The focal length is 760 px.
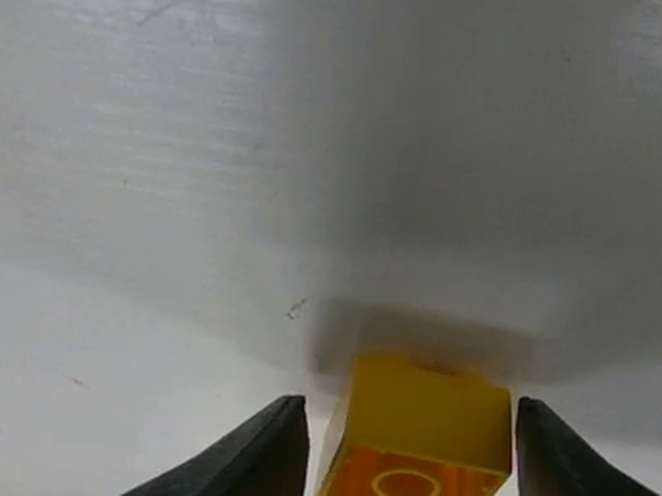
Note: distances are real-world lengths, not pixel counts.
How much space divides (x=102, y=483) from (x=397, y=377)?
100mm

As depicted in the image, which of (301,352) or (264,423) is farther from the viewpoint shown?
(301,352)

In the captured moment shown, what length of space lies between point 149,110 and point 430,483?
0.082m

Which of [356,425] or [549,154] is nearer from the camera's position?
[549,154]

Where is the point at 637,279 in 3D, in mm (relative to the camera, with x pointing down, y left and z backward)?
(5, -52, -123)

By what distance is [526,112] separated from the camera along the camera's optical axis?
0.105 m

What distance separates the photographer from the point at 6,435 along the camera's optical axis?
0.189 meters

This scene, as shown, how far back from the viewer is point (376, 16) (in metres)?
0.099

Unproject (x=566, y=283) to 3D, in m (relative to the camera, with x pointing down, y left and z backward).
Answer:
(0.006, -0.041, -0.127)

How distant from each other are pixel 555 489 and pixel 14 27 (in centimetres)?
9.5

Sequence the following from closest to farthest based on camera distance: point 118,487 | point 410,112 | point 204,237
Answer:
point 410,112, point 204,237, point 118,487

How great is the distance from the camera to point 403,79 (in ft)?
0.345

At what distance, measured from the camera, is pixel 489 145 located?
0.110m

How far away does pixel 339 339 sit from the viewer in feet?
0.478

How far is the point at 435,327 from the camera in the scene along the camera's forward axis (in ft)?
0.457

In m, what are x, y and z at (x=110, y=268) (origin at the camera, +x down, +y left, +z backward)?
(0.004, 0.039, -0.141)

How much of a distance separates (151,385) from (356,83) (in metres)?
0.089

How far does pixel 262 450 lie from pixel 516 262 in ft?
0.169

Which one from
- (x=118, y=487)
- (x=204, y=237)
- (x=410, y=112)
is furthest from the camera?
(x=118, y=487)

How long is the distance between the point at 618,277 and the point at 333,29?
6.2cm

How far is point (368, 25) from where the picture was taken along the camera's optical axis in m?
0.101

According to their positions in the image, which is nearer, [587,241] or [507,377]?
[587,241]

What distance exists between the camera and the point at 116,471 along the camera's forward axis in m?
0.196
